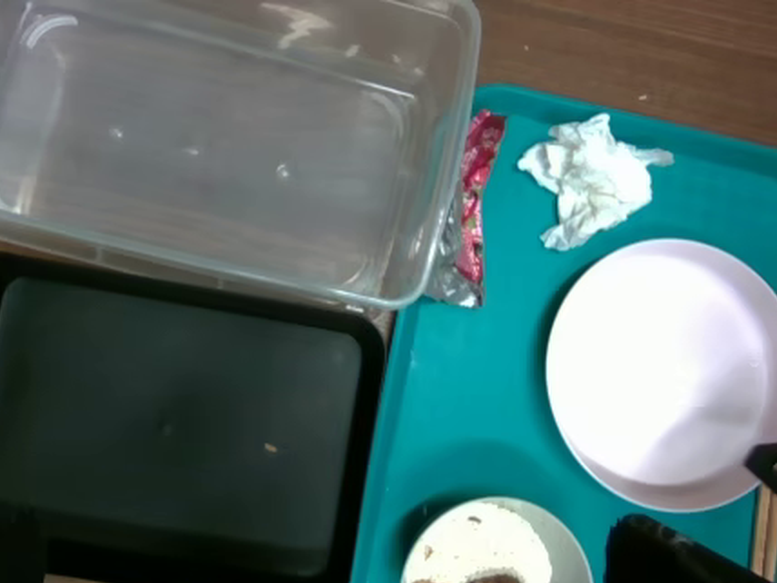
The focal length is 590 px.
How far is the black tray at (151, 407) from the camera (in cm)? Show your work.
True span ≈ 19.9 cm
Edge pixels: (119, 582), (171, 283)
Span in pixels = √((171 - 119)² + (582 - 283)²) = 303 px
Distance from the camera = focal length × true span / span in pixels = 590 × 19.9 / 303 = 38.7 cm
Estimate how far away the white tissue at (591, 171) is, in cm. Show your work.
True span ≈ 7.7 cm
Edge pixels: (565, 124), (620, 221)
Span in pixels = √((620 - 565)² + (221 - 124)²) = 112 px
Distance from the camera = focal length × true span / span in pixels = 590 × 7.7 / 112 = 40.6 cm
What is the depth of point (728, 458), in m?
0.417
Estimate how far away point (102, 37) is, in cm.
41.5
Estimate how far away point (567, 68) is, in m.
0.441
